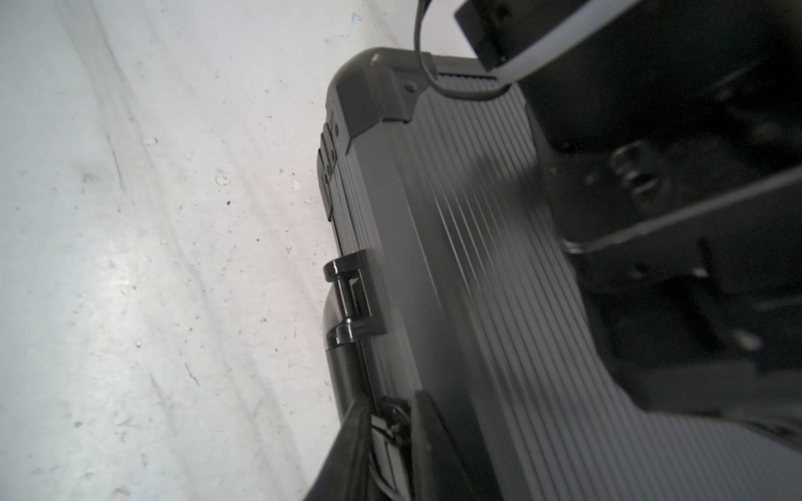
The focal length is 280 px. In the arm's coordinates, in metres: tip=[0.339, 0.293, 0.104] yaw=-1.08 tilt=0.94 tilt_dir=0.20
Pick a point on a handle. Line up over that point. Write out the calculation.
Handle: at (343, 373)
Spot straight below the gripper: (407, 412)
Gap right in the picture: about -0.011 m
Gap up in the picture: about 0.013 m
Picture right, in the arm's axes = (cos(yaw), sin(yaw)) = (cos(-1.08), sin(-1.08)) = (0.471, -0.882)
Picture up, in the arm's axes = (-sin(yaw), cos(yaw)) = (0.882, 0.471)
Move = gap right * picture right + gap up * picture up = -0.011 * (0.471, -0.882) + 0.013 * (0.882, 0.471) = (0.006, 0.016) m
Target = tip + move = (0.339, 0.293) + (0.006, 0.016) = (0.345, 0.309) m
Length of the move = sqrt(0.006^2 + 0.016^2) = 0.017 m
Lined up already (within 0.02 m)? 0.017 < 0.02, so yes
